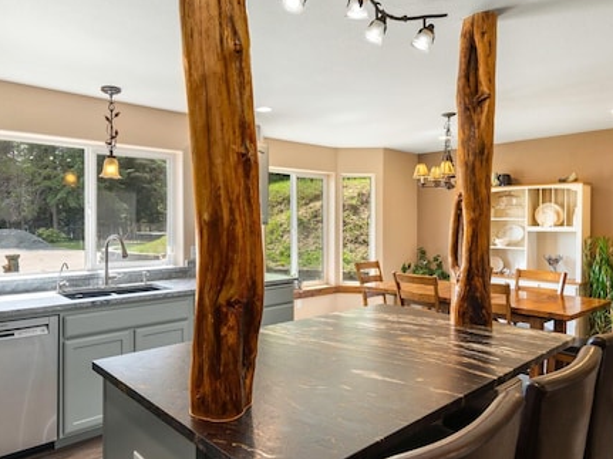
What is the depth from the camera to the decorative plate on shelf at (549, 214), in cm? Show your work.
Edges: (533, 214), (564, 214)
True size across the line of sight ≈ 32.7 cm
Apparent size = 564 − 533 = 31 px
Focal length ≈ 470 px
Depth = focal length × true size ÷ apparent size = 470 × 32.7 ÷ 31 = 495.8 cm
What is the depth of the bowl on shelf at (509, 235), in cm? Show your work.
Edges: (494, 237), (524, 237)
True size across the line of sight ≈ 34.7 cm
Apparent size = 524 − 494 = 30 px
Depth = focal length × true size ÷ apparent size = 470 × 34.7 ÷ 30 = 543.6 cm
